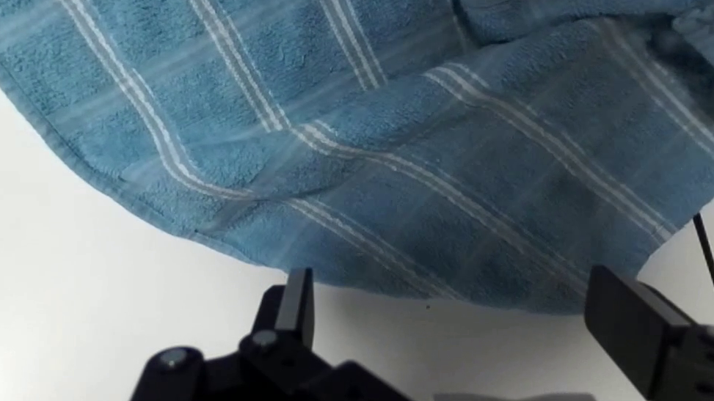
The hem @ (466, 299) lies at roughly 334 millimeters from the camera.
Pixel (186, 203) lies at roughly 287 millimeters from the camera.
Pixel (46, 319) lies at roughly 324 millimeters from the camera.
